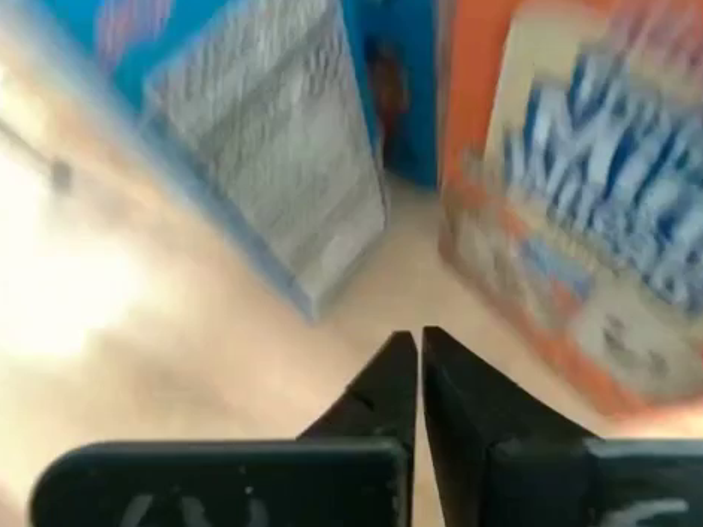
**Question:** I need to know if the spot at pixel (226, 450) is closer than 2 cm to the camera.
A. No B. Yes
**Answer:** A.

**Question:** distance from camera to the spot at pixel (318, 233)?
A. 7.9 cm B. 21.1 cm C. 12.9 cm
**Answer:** C.

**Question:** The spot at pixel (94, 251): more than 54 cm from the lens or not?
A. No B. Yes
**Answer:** A.

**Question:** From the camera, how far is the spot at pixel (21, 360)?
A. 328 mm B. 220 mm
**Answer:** B.

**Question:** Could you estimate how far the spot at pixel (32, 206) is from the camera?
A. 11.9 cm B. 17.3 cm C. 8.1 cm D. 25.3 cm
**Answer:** D.

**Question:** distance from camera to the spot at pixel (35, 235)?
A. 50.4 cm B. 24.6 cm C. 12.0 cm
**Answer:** B.

